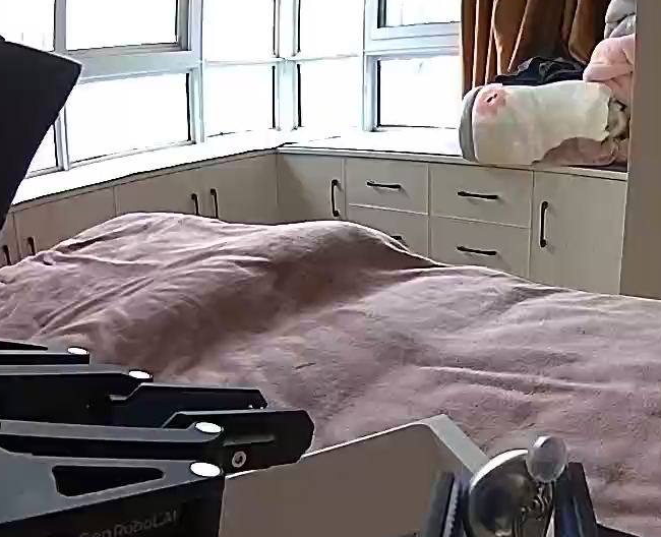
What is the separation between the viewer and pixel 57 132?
234.0 centimetres

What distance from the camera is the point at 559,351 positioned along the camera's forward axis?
61.0cm

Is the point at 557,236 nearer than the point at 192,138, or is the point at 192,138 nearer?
the point at 557,236

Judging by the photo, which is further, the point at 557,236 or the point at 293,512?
the point at 557,236

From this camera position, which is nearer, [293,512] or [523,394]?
[293,512]

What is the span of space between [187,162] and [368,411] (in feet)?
5.71

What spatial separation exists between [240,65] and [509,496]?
3.08 m

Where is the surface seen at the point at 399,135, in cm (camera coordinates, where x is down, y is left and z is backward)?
(-52.9, -25.8, -245.7)

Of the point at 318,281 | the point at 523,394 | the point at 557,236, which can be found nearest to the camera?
the point at 523,394

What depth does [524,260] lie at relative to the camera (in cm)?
173.8

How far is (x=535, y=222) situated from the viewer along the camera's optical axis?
1683 mm

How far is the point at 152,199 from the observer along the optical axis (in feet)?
6.68

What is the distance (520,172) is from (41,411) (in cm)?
165.4

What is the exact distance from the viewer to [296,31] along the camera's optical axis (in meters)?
3.04

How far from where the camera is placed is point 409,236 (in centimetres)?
201.1

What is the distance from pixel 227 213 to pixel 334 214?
0.39m

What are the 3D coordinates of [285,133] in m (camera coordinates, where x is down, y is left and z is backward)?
(-0.621, 0.229, -2.879)

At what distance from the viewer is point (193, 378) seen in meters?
0.61

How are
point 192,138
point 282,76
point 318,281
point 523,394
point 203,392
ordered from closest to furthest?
point 203,392
point 523,394
point 318,281
point 192,138
point 282,76

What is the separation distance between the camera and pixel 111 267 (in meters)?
1.07

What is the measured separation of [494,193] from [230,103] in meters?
1.67

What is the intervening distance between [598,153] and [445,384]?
3.903 feet

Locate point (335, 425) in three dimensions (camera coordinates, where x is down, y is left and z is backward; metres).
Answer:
(0.134, -0.001, -0.532)
